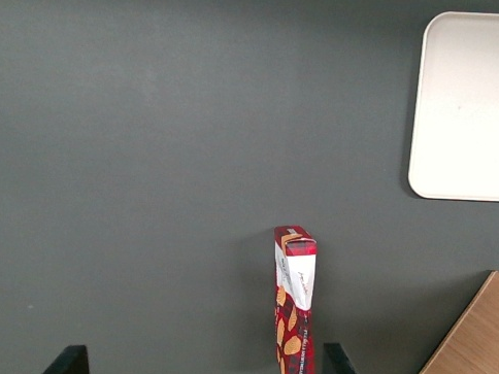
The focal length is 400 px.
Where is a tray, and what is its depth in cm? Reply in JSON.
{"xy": [487, 105], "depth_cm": 58.6}
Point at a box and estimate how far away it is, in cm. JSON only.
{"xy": [295, 307], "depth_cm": 54.1}
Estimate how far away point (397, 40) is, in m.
0.574
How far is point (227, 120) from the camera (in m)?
0.595
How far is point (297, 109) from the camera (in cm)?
59.1
